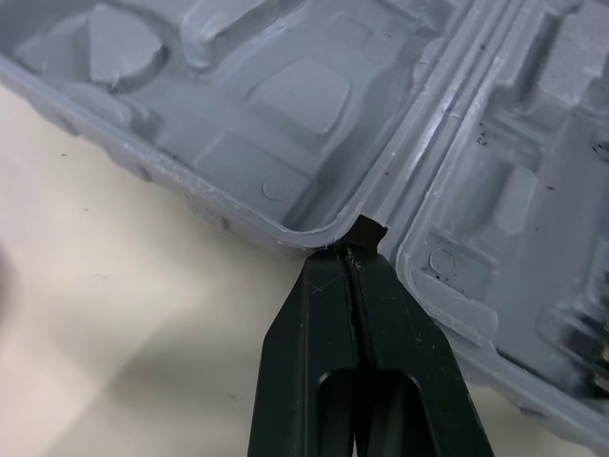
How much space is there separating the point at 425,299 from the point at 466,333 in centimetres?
1.2

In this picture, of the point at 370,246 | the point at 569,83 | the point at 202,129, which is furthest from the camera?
the point at 569,83

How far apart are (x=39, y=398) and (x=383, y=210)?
95 millimetres

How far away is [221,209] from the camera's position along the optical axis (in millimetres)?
97

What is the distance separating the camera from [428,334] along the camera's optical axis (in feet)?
0.208

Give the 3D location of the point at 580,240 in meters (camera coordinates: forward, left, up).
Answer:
(0.121, -0.090, -0.004)

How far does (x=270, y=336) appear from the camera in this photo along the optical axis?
6.5 cm

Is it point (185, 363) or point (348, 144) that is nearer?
point (185, 363)

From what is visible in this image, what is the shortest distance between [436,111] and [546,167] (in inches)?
1.89

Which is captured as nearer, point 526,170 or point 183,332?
point 183,332

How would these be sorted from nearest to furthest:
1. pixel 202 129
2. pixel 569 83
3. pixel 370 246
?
pixel 370 246 < pixel 202 129 < pixel 569 83

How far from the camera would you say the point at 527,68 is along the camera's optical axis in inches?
5.21

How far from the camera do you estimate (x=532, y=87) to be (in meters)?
0.131

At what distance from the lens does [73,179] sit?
0.108 m

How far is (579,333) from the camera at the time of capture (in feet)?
0.352

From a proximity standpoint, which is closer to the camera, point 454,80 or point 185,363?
point 185,363

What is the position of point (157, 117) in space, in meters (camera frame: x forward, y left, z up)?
(0.111, 0.044, 0.033)

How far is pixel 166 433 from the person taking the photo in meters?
0.090

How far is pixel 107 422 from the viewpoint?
3.49 inches

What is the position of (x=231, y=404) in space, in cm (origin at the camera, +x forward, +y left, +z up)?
(9.5, 1.9, -4.5)

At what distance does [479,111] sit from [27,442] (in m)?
0.154

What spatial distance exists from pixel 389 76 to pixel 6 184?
0.125 meters
